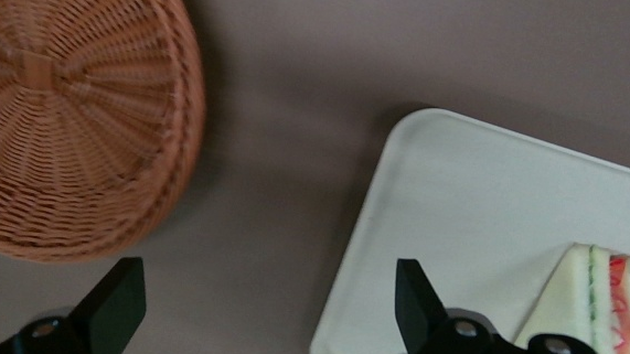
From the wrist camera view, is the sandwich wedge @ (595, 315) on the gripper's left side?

No

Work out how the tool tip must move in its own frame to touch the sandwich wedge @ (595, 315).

Right by 21.4 cm / down by 10.0 cm / forward by 11.6 cm

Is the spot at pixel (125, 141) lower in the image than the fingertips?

No

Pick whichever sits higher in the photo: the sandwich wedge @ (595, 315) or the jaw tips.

The jaw tips

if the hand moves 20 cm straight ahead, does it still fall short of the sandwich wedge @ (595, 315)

No

